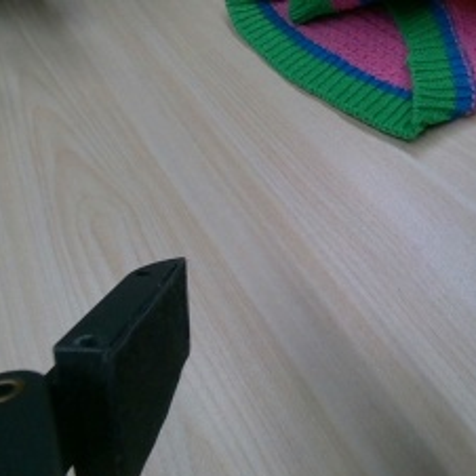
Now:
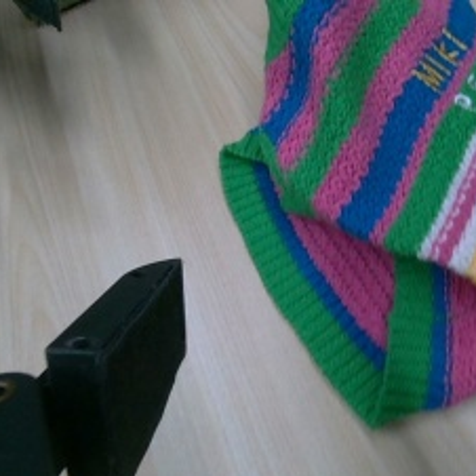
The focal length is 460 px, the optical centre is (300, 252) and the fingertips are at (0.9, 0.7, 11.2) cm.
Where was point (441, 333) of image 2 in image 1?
[457, 56]
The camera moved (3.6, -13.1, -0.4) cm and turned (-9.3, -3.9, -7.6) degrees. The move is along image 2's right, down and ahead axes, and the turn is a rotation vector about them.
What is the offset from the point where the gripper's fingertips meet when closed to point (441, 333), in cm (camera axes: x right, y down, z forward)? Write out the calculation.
In image 1: (457, 56)
Lens distortion: small
Corrected for the turn = (457, 56) rotated by (9.3, 3.9, 7.6) degrees = (541, -19)
Shift in y = -19 − 333 = -352 px
Pixels from centre = -19 − 252 = -271 px
Depth = (focal length × move down − pixels from centre × move ahead) ÷ shift = (460 × (-13.1) − (-271) × (-0.4)) ÷ (-352) = (-6026 − 108.4) ÷ (-352) = -6134.4 ÷ (-352) = 17.4 cm
Right of the camera = (x − centre x) × depth ÷ focal length = (441 − 300) × 17.4 ÷ 460 = 5.3 cm
Down from the camera = (y − centre y) × depth ÷ focal length = (333 − 252) × 17.4 ÷ 460 = 3.1 cm
Offset = (right, down, depth) − fingertips = (5.3, 3.1, 17.4) − (0.9, 0.7, 11.2) = (4.4, 2.4, 6.2) cm
Is that point where the fingertips would close? no
